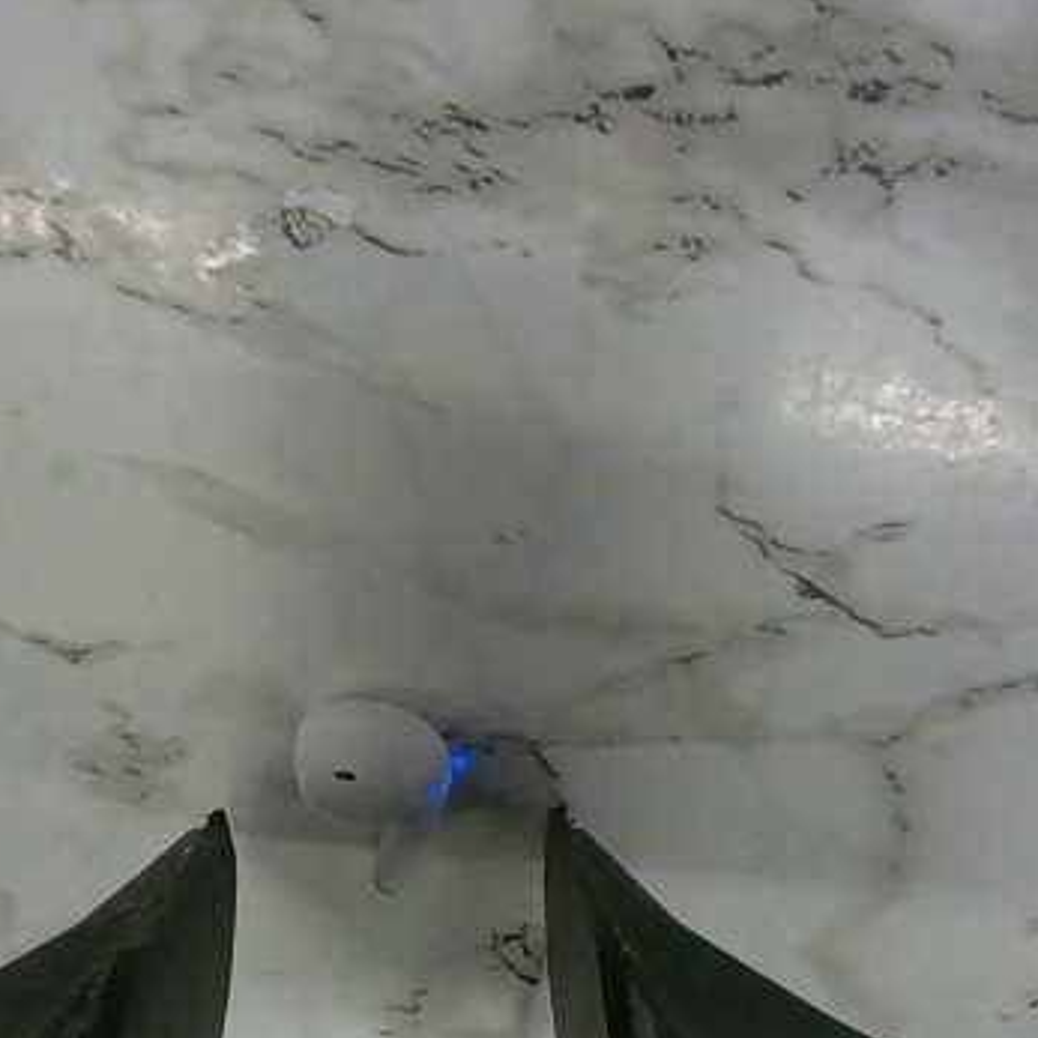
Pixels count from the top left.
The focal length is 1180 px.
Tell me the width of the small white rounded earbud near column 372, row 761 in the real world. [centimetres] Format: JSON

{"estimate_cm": 2.1}

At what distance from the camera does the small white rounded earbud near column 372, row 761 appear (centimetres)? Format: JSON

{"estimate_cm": 14.9}

